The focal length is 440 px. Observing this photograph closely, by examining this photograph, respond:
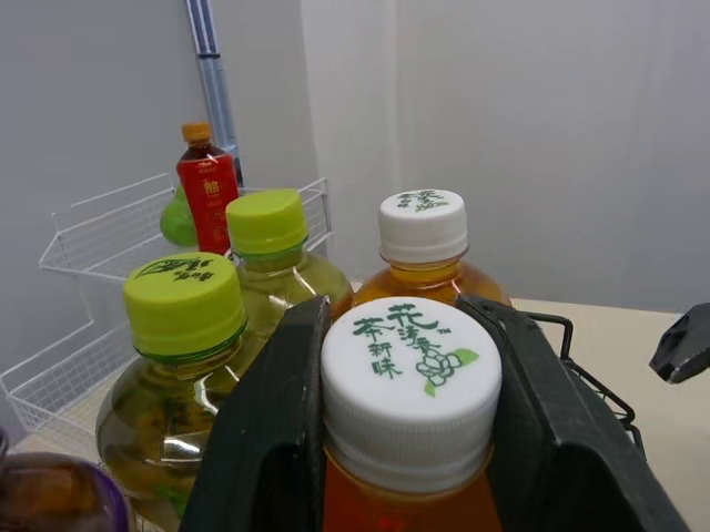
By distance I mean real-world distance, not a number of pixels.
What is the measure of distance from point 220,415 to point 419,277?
93mm

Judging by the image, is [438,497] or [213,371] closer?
[438,497]

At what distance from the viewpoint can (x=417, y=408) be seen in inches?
2.47

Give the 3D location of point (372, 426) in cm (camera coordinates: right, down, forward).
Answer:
(0.3, 2.4, 6.4)

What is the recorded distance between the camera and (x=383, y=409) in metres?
0.063

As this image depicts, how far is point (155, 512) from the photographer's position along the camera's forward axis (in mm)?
121

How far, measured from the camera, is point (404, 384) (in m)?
0.067

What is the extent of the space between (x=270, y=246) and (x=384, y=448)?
0.359 feet

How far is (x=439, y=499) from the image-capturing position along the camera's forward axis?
0.230 feet

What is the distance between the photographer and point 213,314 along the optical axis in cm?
11.2

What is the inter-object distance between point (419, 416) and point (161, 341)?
2.96 inches

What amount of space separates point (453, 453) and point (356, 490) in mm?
20

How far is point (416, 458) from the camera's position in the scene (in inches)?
2.57

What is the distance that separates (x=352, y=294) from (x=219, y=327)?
70mm

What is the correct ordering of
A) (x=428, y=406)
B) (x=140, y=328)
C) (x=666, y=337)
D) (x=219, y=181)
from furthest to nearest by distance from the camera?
(x=219, y=181) > (x=666, y=337) > (x=140, y=328) > (x=428, y=406)

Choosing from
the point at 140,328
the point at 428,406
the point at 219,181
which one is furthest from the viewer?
the point at 219,181

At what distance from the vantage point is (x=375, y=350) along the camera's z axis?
0.244 ft

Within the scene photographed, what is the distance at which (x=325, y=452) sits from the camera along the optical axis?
74 millimetres

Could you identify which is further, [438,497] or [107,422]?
[107,422]

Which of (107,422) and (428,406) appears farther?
(107,422)

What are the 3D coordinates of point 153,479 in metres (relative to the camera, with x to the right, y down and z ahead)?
(-0.055, 0.058, 0.117)

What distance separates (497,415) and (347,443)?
0.025 metres

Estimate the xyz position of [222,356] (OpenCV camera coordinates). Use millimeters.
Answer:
(-37, 25, 122)
